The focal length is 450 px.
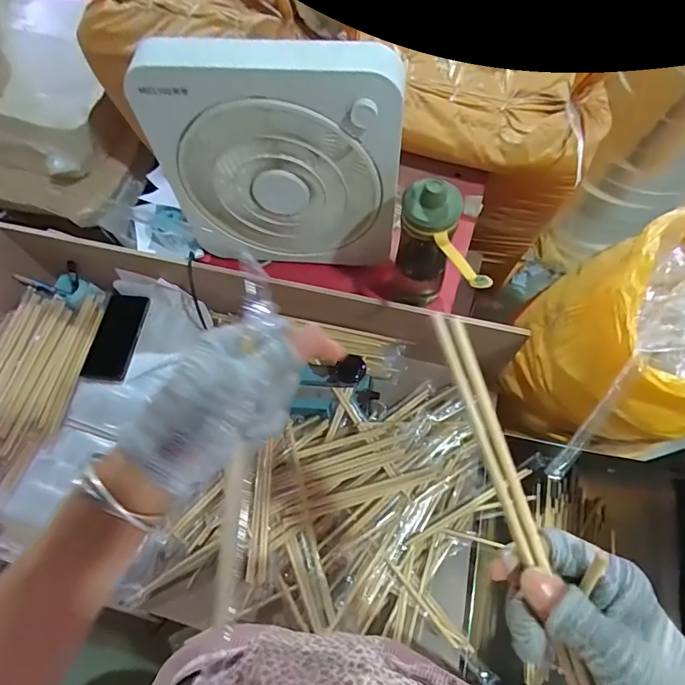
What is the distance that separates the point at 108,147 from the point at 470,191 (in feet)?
3.578

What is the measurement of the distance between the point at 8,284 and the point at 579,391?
3.198 feet

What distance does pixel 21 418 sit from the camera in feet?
2.457

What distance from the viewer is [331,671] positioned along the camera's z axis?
1.155ft

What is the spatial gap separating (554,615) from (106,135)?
1526mm

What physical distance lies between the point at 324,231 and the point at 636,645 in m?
0.586

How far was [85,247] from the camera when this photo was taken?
76.6cm

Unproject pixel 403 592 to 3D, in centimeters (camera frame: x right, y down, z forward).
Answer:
(8.8, 36.1, 65.1)

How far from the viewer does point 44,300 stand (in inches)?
32.63

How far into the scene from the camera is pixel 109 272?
0.816 metres

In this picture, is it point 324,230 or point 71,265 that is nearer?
point 324,230

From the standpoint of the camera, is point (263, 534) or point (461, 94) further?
point (461, 94)

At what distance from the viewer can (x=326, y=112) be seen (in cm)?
52.1

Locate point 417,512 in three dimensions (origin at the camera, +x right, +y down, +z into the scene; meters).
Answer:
(0.116, 0.261, 0.692)

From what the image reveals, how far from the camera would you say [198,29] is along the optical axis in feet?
2.749

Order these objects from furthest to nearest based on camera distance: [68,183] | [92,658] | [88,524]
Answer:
[68,183] → [92,658] → [88,524]

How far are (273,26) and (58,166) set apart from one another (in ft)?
2.486

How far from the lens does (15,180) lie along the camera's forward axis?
1.350 metres

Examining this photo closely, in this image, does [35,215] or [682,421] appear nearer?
[682,421]

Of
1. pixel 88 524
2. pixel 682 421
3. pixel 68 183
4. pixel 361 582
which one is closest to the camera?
pixel 88 524

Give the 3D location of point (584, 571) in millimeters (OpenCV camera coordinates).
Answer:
(134, 127, 249)

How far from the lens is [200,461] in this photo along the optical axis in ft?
0.844

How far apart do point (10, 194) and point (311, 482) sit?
4.270 ft
